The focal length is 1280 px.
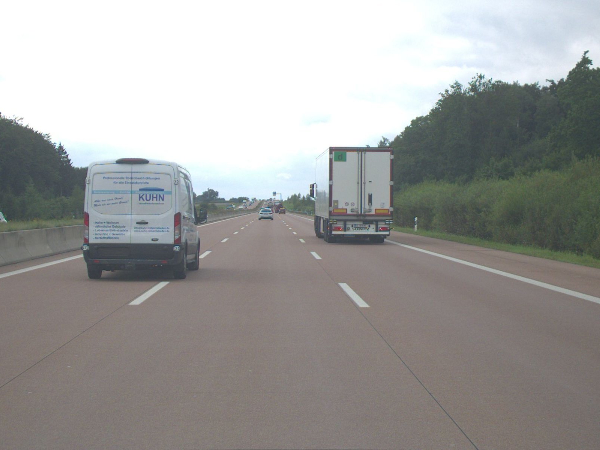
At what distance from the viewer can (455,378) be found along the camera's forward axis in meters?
11.4

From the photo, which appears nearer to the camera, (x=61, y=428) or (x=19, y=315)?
(x=61, y=428)

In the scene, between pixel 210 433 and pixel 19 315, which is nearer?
pixel 210 433

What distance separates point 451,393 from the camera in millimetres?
10455

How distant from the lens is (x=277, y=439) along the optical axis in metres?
8.43

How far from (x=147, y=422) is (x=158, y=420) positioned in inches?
4.0

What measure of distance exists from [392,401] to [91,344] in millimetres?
4958

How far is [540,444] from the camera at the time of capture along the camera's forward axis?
830 centimetres

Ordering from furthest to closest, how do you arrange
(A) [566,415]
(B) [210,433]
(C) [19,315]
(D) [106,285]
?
(D) [106,285] > (C) [19,315] > (A) [566,415] > (B) [210,433]

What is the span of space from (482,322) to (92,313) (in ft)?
17.5

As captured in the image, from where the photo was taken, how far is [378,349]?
13706 mm

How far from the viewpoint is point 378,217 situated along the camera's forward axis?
50.7 metres

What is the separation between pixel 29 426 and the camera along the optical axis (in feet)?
28.8

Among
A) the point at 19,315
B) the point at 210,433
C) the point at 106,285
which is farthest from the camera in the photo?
the point at 106,285

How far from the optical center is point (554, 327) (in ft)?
53.3

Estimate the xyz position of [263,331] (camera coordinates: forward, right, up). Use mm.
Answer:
(15463, -435, -1276)

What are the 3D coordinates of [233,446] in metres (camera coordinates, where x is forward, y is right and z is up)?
(8.09, -0.42, -1.39)

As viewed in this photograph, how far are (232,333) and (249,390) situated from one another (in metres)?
4.66

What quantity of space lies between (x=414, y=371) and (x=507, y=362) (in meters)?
1.15

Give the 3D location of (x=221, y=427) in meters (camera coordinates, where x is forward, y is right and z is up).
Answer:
(8.81, -0.54, -1.38)

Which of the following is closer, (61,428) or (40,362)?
(61,428)

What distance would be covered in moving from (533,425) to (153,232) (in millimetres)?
15050

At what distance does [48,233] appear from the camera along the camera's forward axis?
37703 mm
